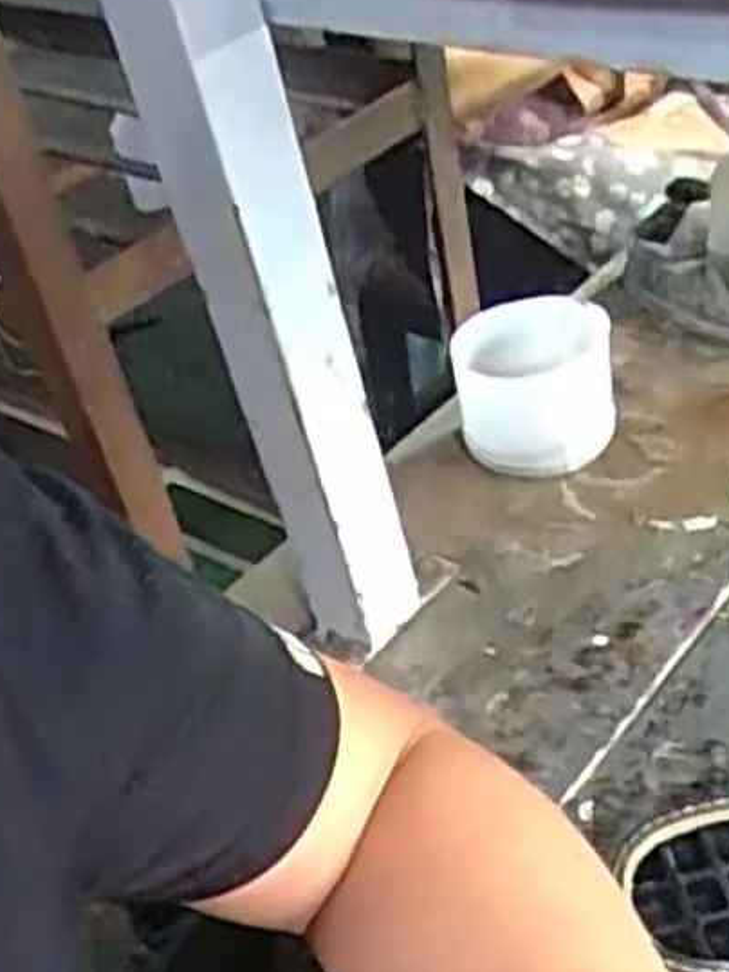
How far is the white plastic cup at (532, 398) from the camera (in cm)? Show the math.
Endpoints: (532, 297), (532, 478)
Physical span ≈ 10.4 cm
Apparent span = 478 - 297 = 181 px
Focal length ≈ 1220 px
Distance from the camera = focal length × physical span / apparent span = 1220 × 10.4 / 181 = 70.1 cm
